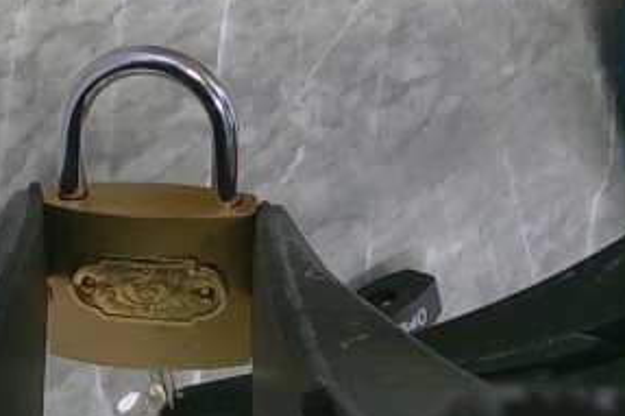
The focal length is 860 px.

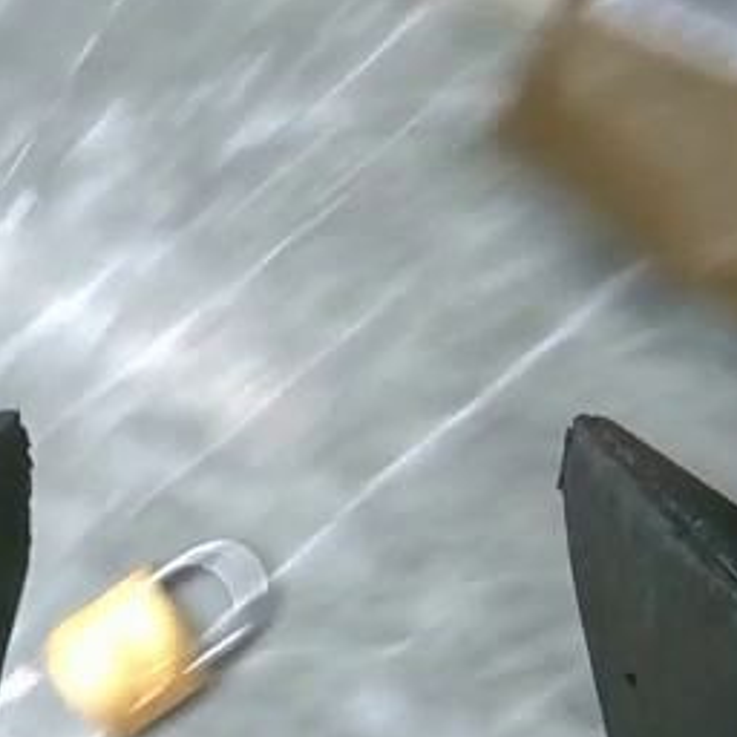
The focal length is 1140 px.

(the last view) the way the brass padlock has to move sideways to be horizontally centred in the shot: right.
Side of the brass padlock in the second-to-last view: left.
